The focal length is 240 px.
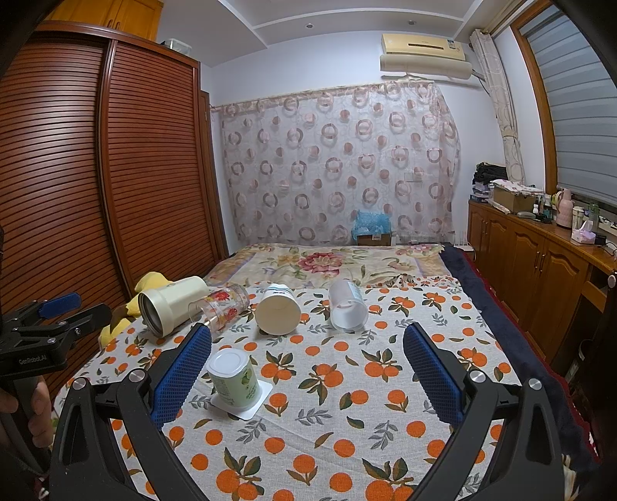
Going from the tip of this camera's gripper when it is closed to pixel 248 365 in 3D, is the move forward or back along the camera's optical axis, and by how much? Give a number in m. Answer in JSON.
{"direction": "forward", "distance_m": 0.104}

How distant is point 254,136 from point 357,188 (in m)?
1.152

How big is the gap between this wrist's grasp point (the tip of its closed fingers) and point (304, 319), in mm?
281

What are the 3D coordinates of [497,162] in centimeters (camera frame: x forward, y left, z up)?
(162.8, -188.2, 96.9)

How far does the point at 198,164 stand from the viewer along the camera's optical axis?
1289mm

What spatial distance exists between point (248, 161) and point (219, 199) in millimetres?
495

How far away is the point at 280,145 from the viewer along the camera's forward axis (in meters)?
2.101

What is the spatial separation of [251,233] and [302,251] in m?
1.091

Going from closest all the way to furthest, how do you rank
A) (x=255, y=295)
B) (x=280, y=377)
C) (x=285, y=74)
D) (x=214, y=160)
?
(x=280, y=377) → (x=255, y=295) → (x=285, y=74) → (x=214, y=160)

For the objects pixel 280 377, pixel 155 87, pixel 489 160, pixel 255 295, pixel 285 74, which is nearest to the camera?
pixel 280 377

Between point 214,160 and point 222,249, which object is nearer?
point 222,249

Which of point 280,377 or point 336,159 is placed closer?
point 280,377

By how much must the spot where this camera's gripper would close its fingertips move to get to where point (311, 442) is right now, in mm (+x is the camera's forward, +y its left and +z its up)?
(56, -3, -146)

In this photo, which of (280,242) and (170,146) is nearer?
(170,146)

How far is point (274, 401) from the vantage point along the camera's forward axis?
0.242 meters

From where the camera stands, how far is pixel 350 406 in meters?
0.225

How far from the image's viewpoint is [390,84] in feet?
5.440

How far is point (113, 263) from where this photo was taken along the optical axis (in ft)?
2.519

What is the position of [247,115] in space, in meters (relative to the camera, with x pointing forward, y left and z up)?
(2.043, 0.604, 1.468)

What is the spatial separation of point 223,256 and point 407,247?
4.271 ft

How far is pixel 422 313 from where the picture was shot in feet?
1.221

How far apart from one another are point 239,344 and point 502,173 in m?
2.314

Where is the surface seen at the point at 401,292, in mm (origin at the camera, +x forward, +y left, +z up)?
(448, -189, -65)

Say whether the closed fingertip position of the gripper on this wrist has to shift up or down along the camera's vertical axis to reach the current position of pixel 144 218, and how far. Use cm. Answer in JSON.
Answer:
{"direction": "up", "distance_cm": 23.1}

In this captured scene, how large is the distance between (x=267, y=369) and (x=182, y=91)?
5.029 ft

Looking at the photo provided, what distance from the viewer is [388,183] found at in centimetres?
201.9

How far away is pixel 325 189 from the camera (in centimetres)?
217.3
